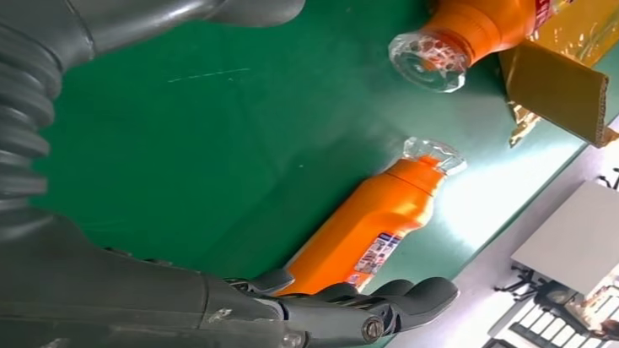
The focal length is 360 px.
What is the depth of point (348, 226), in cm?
35.3
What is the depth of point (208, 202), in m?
0.289
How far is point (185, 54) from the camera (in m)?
0.232
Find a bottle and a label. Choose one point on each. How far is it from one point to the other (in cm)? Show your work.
Bottle: pixel (386, 210), depth ≈ 35.9 cm
Label: pixel (384, 245), depth ≈ 37.0 cm
Offset across the image ≈ 3.5 cm
Depth offset = 37.0 − 35.9 = 1.1 cm
Total distance = √(offset across the image² + depth offset²) = √(3.5² + 1.1²) = 3.7 cm
